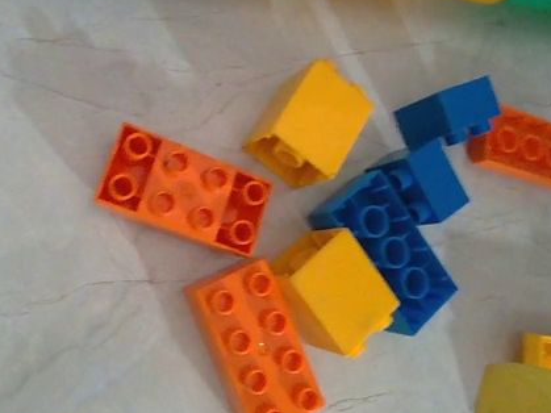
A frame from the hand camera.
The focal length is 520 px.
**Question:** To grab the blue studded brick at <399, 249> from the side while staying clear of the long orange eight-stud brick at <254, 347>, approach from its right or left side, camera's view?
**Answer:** right

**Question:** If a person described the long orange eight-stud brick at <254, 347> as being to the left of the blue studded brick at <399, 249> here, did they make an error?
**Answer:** no

